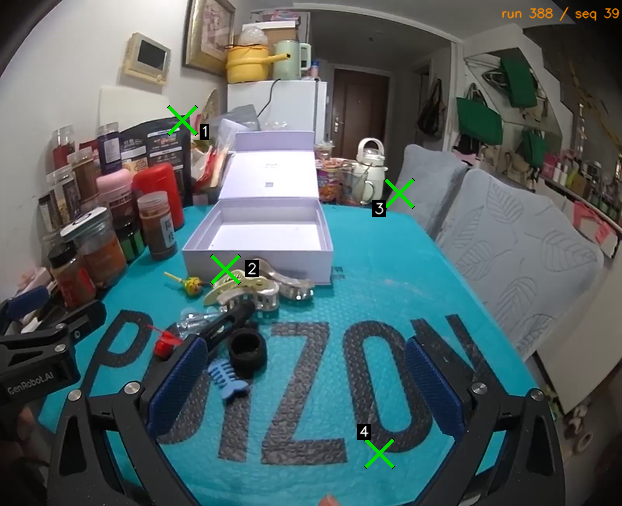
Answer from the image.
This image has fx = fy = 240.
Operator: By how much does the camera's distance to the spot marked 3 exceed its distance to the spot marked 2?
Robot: 640 millimeters
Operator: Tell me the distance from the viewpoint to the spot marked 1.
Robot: 468 millimeters
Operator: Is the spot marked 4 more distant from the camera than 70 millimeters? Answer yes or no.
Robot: Yes
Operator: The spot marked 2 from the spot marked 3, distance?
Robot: 891 millimeters
